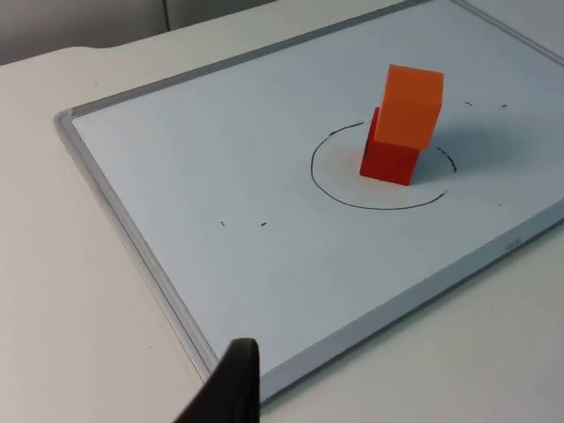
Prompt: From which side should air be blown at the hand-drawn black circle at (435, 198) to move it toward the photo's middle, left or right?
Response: Right.

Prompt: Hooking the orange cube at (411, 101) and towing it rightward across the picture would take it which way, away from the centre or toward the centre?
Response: Away from the centre.

